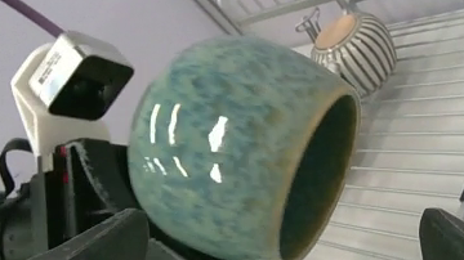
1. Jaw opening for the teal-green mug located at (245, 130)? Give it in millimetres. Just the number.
108
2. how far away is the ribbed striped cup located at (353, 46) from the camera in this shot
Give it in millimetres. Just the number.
593
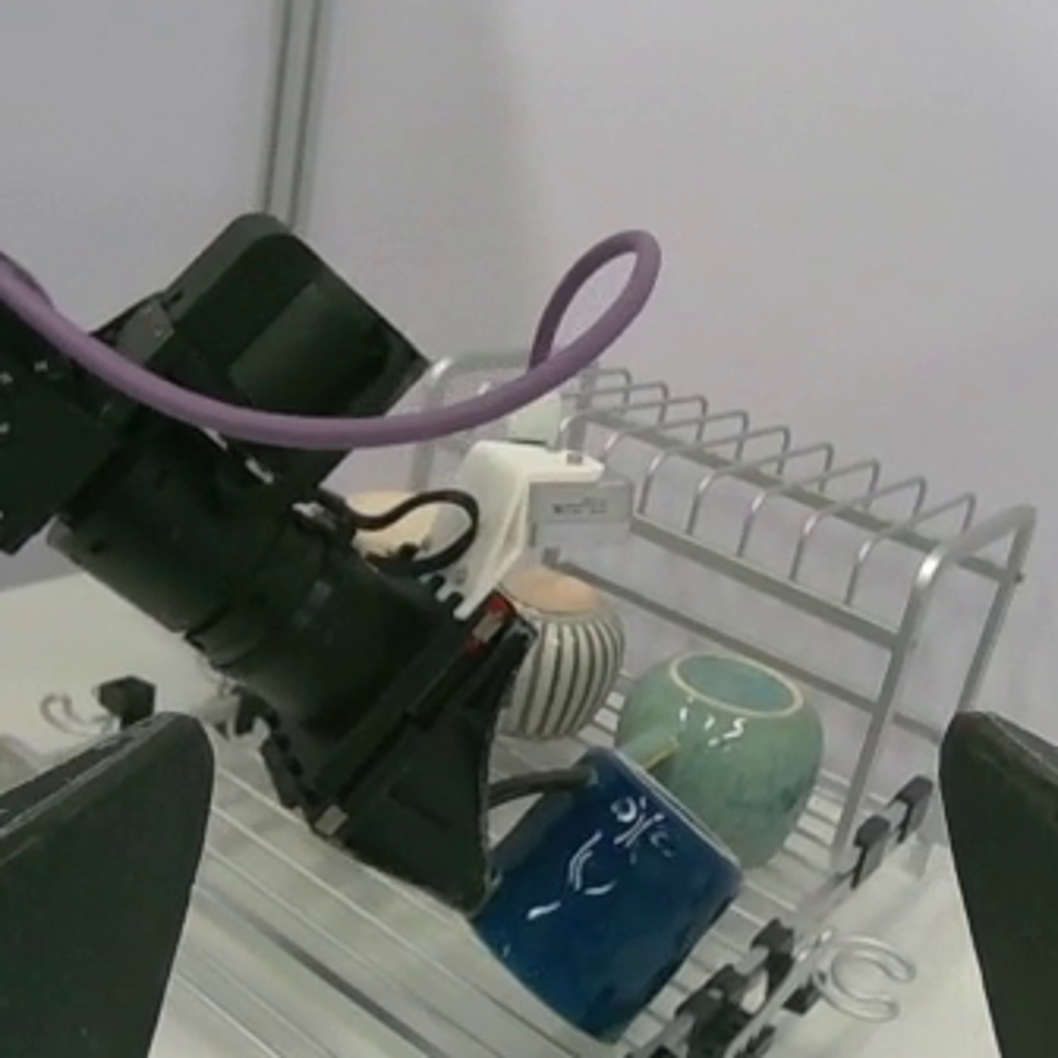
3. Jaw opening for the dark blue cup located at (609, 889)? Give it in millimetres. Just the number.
81
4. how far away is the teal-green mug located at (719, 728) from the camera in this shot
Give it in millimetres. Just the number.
599
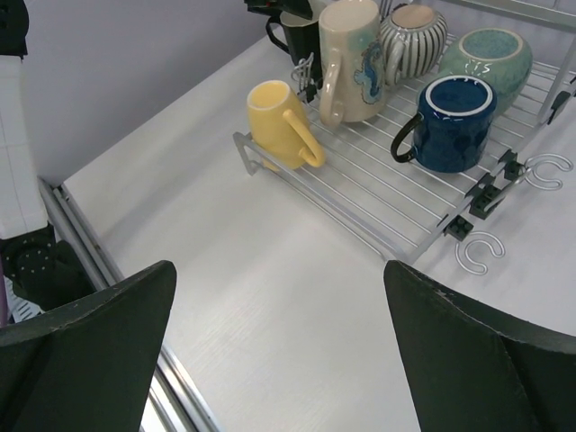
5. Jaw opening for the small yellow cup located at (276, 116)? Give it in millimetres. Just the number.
74
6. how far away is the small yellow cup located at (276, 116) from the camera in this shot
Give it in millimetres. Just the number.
428
